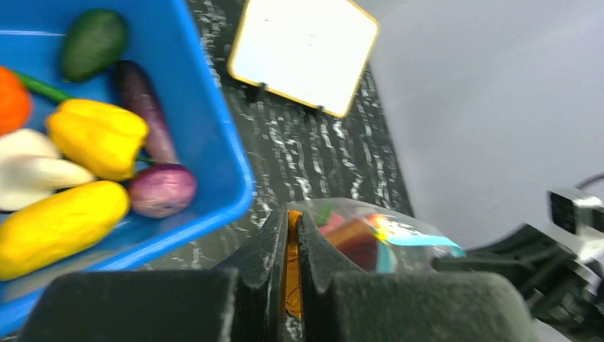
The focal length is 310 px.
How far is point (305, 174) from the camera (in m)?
0.593
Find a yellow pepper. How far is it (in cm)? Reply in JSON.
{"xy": [97, 132], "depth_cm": 30.4}
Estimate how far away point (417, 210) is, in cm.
86.8
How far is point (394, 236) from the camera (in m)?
0.313
